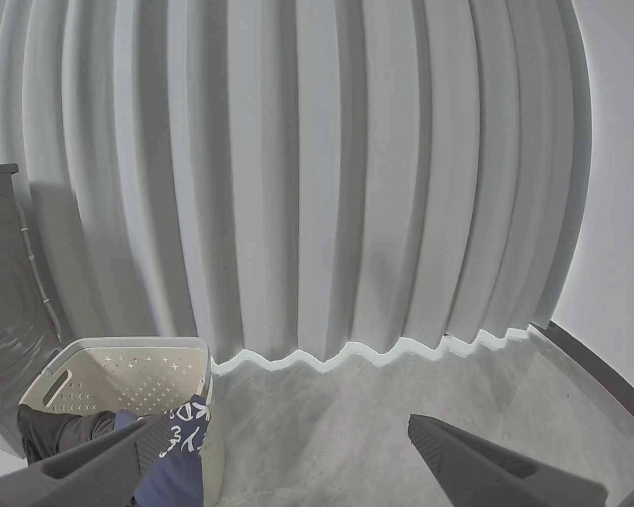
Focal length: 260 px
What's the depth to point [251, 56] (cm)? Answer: About 63.2 cm
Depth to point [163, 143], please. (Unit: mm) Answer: About 677 mm
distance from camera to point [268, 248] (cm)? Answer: About 77.4 cm
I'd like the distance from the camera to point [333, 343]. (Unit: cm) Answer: About 91.0 cm
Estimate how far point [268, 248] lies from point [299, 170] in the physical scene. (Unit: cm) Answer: About 25.8 cm
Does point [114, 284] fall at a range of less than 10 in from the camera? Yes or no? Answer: No
